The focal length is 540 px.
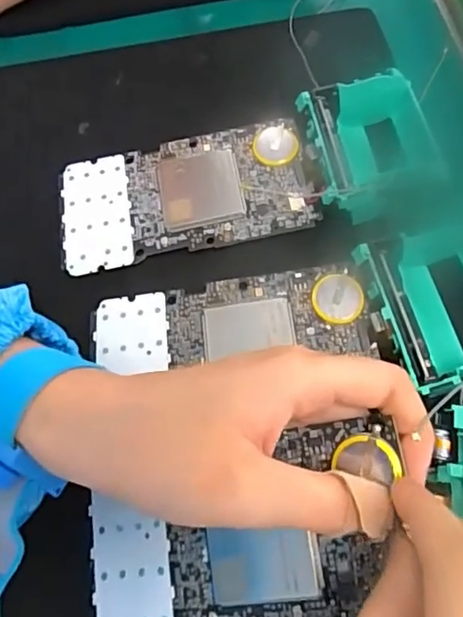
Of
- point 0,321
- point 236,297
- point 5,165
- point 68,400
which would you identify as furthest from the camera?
point 5,165

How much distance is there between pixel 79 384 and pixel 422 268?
0.563 ft

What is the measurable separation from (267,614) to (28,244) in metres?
0.202

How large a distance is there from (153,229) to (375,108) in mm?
140

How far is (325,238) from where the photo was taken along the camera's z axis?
0.266 meters

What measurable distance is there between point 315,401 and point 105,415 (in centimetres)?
7.0

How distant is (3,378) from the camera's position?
21.1cm

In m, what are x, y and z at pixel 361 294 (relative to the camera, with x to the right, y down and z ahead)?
(0.062, -0.008, 0.258)

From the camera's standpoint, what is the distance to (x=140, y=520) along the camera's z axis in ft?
0.770

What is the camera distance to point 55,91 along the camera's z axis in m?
0.311

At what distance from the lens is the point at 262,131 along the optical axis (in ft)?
0.922

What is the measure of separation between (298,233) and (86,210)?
11.1cm

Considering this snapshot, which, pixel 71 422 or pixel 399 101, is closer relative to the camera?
pixel 71 422

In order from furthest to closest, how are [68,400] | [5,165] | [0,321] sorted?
[5,165] → [0,321] → [68,400]

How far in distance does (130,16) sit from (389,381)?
0.949ft

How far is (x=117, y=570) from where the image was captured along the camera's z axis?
240 mm

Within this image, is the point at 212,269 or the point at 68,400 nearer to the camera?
the point at 68,400

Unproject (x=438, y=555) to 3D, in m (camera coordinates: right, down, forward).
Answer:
(0.054, 0.062, 0.151)

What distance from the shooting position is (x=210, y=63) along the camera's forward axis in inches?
12.44

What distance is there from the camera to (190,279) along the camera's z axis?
10.59 inches

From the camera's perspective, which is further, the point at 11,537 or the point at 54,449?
the point at 11,537

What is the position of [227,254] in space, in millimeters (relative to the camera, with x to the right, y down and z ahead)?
(-2, -28, 269)

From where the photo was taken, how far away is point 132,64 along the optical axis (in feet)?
1.036
